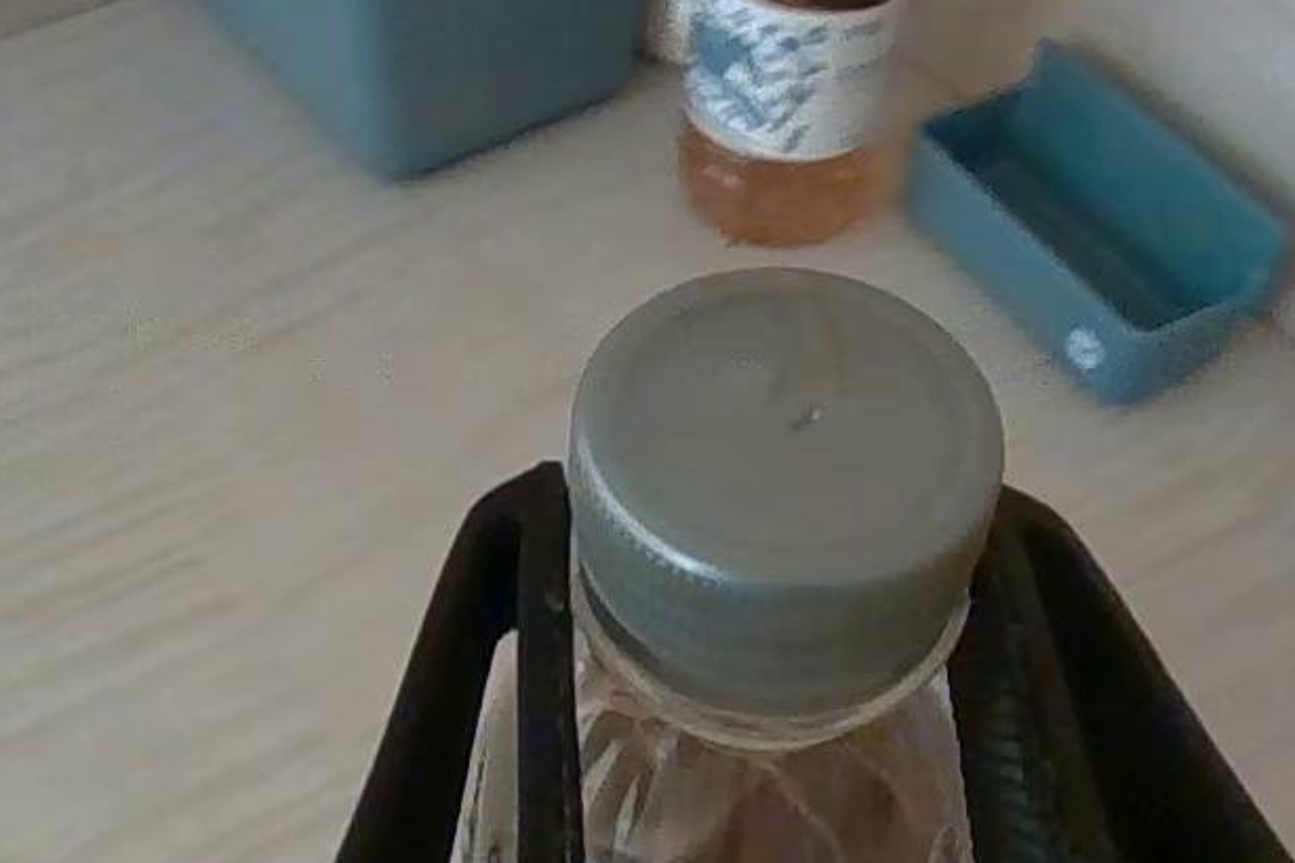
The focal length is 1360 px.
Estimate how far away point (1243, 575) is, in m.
0.382
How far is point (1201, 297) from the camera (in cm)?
42.3
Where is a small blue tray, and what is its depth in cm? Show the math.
Pixel: (1096, 224)
Edge pixels: (1005, 314), (1179, 131)
Size in the image = √((1179 - 1005)² + (314 - 131)²) = 253 px
True size ≈ 7.7 cm
Distance = focal length · true size / size in the image = 1360 · 7.7 / 253 = 41.4 cm
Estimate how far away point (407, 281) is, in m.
0.440
